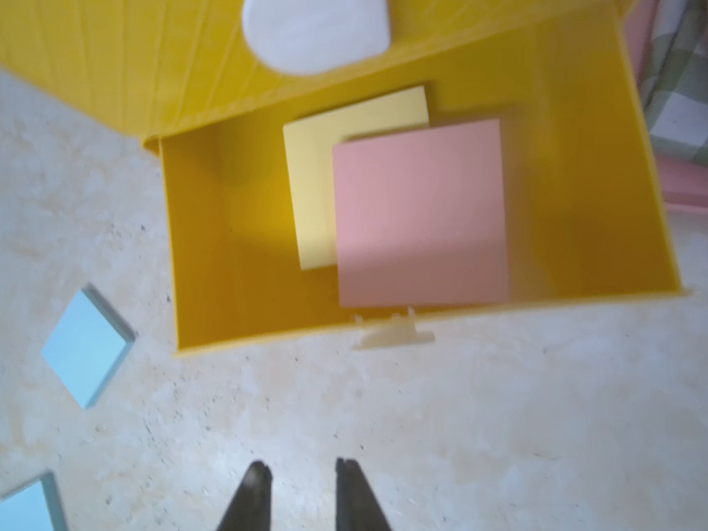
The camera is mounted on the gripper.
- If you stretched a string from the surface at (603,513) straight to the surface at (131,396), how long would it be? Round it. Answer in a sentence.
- Measured in 3D, the distance from the surface at (603,513) to the surface at (131,396) is 36 cm.
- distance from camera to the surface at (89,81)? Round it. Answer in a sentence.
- The surface at (89,81) has a depth from the camera of 11 cm.
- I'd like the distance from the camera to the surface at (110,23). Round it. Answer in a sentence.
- The surface at (110,23) has a depth from the camera of 9 cm.
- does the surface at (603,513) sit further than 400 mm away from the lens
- No
